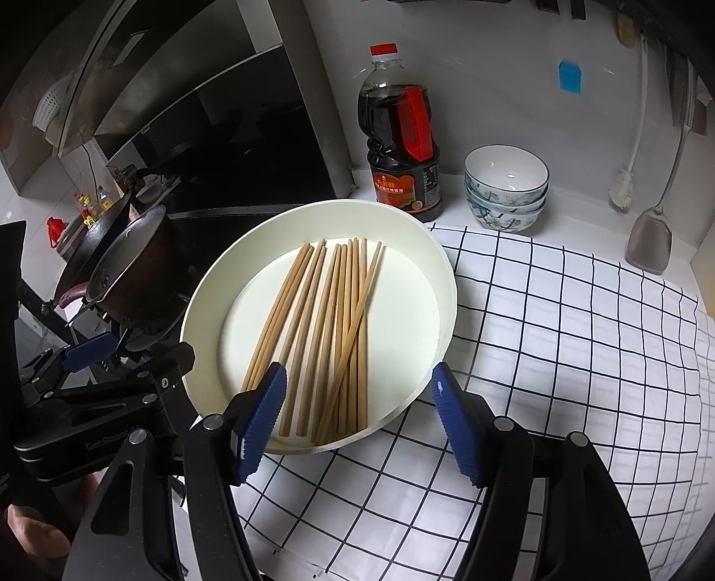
- What's the depth to pixel (351, 475) (mm)?
- 219mm
- What's the depth to the checked cloth at (559, 335) (mm)?
- 248mm
- What's the depth to pixel (341, 319) (mm)?
- 294mm
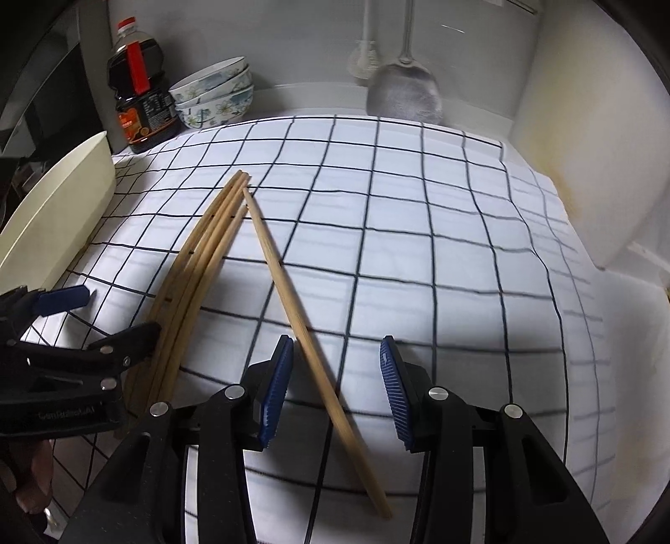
- What's the depth to the checked cloth at (419, 251) (mm)?
- 162mm
- What's the depth to pixel (308, 291) (mm)?
- 147mm
- What's the depth to pixel (295, 480) (mm)?
- 91mm
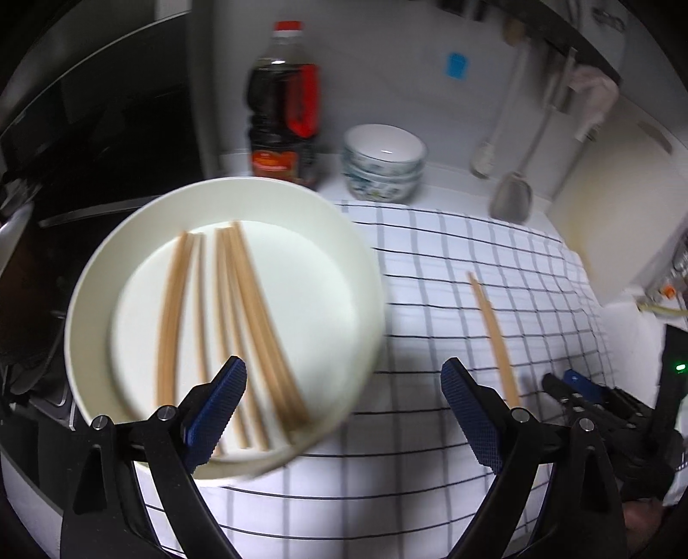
- What's the depth to pixel (451, 479) (mm)?
- 181mm
- What's the depth to pixel (558, 390) (mm)?
- 161mm
- What's the depth to the white bowl at (353, 240) (mm)?
- 236mm
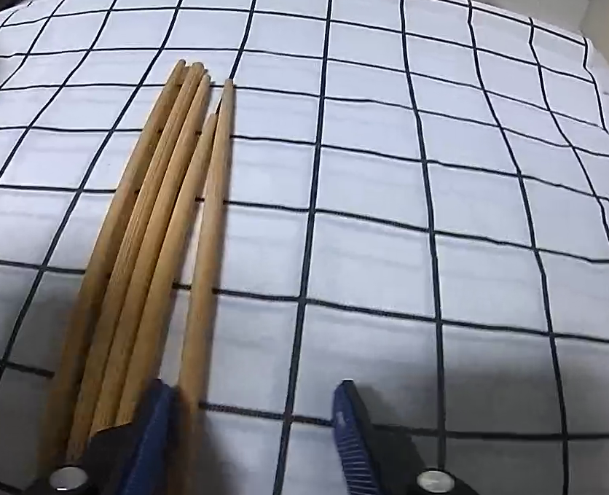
- What's the depth to pixel (88, 293) (mm)?
- 134mm
- What's the depth to pixel (307, 196) (mm)?
- 173mm
- What's the depth to the checked cloth at (468, 233) (mm)?
- 171mm
